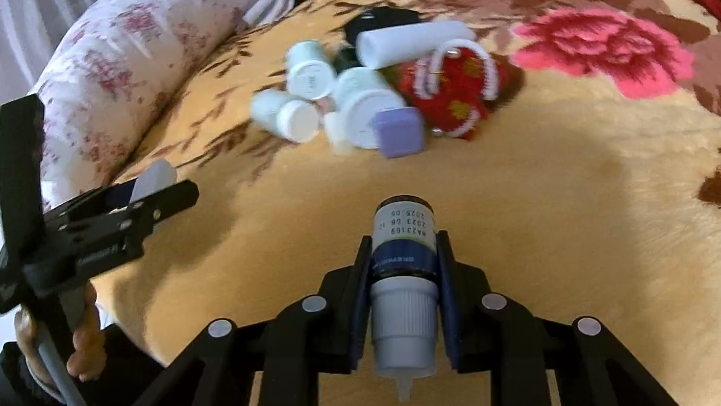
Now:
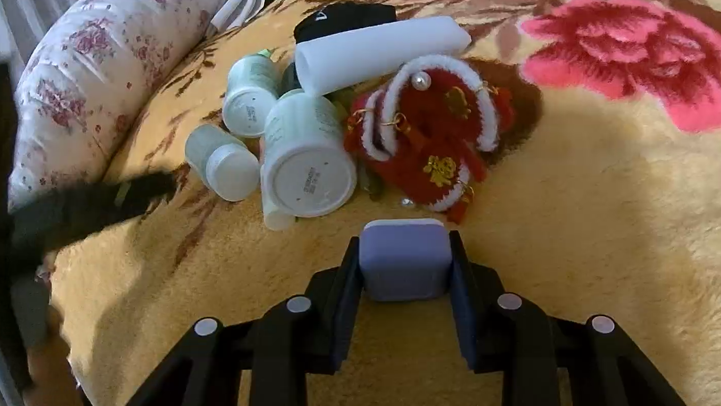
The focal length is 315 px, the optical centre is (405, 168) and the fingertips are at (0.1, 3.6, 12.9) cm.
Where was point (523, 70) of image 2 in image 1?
[513, 59]
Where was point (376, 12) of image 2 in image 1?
[406, 15]
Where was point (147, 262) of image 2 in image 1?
[217, 188]
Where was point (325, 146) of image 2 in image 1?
[388, 94]
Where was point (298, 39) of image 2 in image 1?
[349, 31]
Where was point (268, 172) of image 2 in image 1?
[346, 110]
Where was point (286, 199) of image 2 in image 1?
[355, 129]
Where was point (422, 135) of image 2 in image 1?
[450, 85]
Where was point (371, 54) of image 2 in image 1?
[412, 42]
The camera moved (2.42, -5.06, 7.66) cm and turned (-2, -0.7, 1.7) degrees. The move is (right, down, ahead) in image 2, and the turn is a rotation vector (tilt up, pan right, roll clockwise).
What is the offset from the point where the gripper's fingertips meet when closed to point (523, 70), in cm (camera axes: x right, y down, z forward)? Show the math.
Match in image 1: (513, 59)
Lens distortion: too large to triangulate
Depth by eye ≈ 18.8 cm
Right of the camera ≈ 7.7 cm
Down from the camera ≈ -6.4 cm
Offset = (right, down, depth) - fingertips = (7.7, -6.4, 18.8) - (0.1, 3.6, 12.9) = (7.6, -10.0, 5.9) cm
Is that point where the fingertips would close? no
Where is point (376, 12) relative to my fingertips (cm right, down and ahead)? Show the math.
Match in image 1: (406, 15)
Lens distortion: too large to triangulate
Depth by eye ≈ 22.8 cm
Right of the camera ≈ -2.3 cm
Down from the camera ≈ -12.5 cm
Offset = (right, down, depth) - fingertips = (-2.3, -12.5, 22.8) - (0.1, 3.6, 12.9) = (-2.4, -16.1, 9.9) cm
Is that point where the fingertips would close? no
